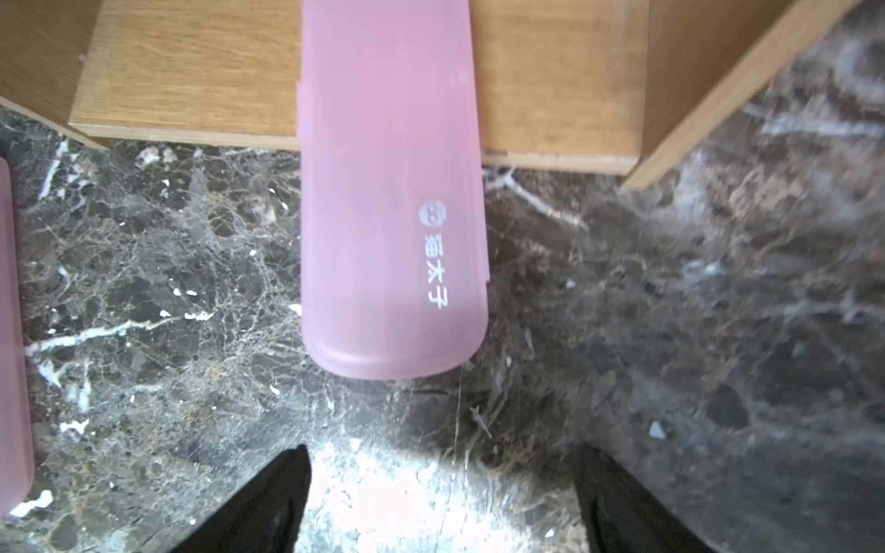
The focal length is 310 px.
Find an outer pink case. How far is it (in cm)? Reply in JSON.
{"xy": [394, 250], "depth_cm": 12.1}
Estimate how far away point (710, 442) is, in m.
0.13
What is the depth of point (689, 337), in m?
0.14
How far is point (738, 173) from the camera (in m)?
0.14
